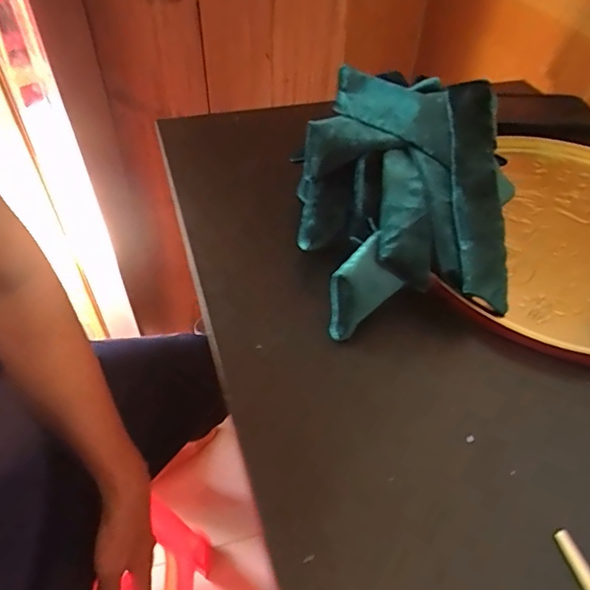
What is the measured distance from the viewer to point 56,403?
1.270 feet

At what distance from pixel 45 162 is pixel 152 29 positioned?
23.6 centimetres

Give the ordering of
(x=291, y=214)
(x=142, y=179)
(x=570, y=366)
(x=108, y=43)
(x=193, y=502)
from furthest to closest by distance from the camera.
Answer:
(x=193, y=502) → (x=142, y=179) → (x=108, y=43) → (x=291, y=214) → (x=570, y=366)

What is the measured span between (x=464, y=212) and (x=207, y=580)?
2.727ft

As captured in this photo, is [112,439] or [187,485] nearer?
[112,439]

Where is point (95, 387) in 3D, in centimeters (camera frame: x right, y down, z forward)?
(-16.5, 7.6, 40.9)

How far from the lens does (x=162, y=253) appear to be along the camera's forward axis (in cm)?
95.1

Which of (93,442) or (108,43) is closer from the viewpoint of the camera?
(93,442)

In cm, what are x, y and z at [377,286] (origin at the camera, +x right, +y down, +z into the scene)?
(5.9, -0.6, 34.9)

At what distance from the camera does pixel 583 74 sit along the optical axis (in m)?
0.718

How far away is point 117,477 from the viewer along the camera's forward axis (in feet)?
1.426

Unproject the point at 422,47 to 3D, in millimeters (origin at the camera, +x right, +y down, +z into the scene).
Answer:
(290, -562, 1107)

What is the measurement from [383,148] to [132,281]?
0.772 meters

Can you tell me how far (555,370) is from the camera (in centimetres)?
34.2

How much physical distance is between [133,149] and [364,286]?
23.64 inches

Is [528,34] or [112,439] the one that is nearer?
[112,439]

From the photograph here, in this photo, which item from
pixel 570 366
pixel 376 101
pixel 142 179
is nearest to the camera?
pixel 570 366

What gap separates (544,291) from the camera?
377 mm

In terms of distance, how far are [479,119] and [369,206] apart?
0.106 m

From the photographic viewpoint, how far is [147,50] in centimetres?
69.8

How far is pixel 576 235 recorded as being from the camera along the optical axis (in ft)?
1.408

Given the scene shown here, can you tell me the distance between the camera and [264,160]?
0.585 metres

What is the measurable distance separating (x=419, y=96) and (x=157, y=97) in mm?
501
